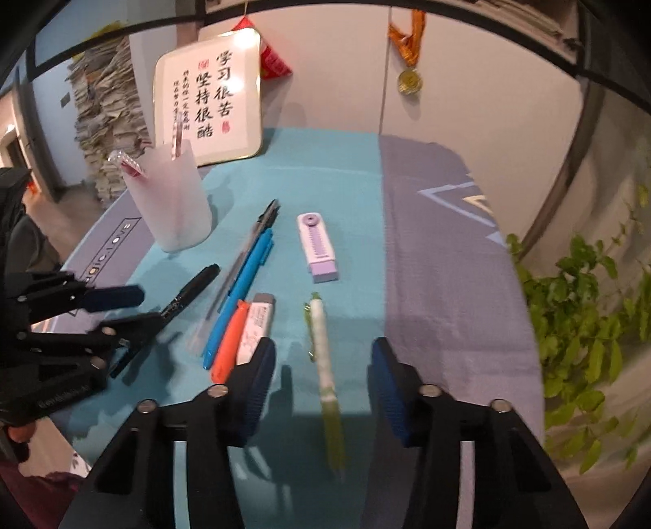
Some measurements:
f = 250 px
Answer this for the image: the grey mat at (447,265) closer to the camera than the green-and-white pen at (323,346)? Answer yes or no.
No.
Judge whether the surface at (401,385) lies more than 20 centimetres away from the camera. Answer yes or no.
No.
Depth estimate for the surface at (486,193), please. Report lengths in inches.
Looks like 22.9 inches.
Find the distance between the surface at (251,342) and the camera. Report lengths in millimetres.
Estimated at 160 millimetres.
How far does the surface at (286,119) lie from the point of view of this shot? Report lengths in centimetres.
It's about 58.3 centimetres away.
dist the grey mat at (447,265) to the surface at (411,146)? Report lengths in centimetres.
That's roughly 29.3 centimetres.
